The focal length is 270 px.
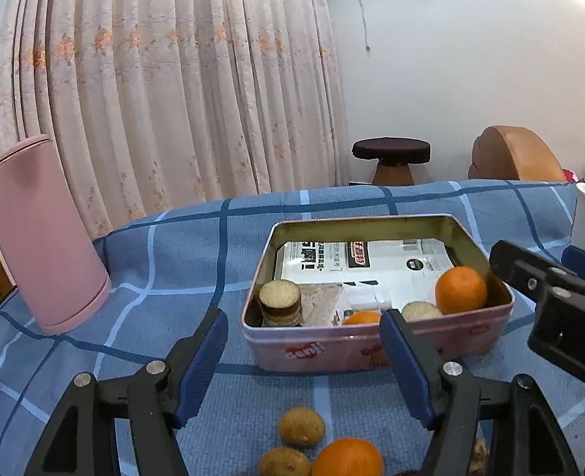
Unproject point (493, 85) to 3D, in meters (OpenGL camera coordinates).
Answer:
(1.684, 1.304, -1.565)

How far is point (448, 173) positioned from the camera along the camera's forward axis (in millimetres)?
2171

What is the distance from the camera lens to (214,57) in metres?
1.085

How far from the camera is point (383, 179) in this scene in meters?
2.022

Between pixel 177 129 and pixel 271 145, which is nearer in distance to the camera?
pixel 177 129

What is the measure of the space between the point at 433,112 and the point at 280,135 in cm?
143.2

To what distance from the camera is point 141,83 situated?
0.842m

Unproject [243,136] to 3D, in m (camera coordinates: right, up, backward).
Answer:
(-0.249, 0.513, -1.307)

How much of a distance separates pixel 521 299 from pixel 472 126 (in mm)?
2376

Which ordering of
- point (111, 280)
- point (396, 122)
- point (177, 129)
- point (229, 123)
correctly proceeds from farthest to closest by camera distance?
point (396, 122) → point (229, 123) → point (177, 129) → point (111, 280)

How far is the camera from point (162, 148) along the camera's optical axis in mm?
1033

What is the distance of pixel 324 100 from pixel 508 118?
1.643 metres

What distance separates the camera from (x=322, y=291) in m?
0.259

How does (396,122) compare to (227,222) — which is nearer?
(227,222)

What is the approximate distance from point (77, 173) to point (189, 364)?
986 millimetres

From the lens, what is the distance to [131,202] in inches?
35.53

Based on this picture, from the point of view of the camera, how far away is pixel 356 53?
2.039 metres

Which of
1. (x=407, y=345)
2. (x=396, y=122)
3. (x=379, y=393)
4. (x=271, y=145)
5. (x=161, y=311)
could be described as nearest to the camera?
(x=407, y=345)

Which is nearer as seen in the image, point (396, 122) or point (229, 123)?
point (229, 123)

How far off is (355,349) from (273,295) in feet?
0.268

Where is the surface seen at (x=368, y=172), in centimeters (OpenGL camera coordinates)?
(74.5, 64.4, -254.6)

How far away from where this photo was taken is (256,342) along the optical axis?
17.2 centimetres

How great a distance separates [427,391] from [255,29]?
175.8cm
